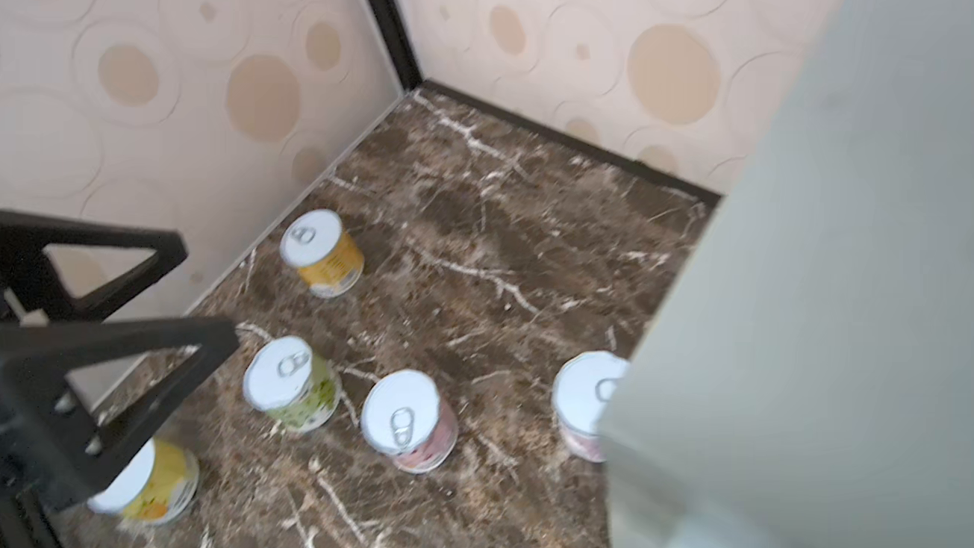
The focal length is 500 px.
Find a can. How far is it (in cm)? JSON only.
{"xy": [322, 254], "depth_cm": 57.0}
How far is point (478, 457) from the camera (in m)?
0.486
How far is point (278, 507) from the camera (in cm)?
50.6
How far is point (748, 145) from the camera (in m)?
0.530
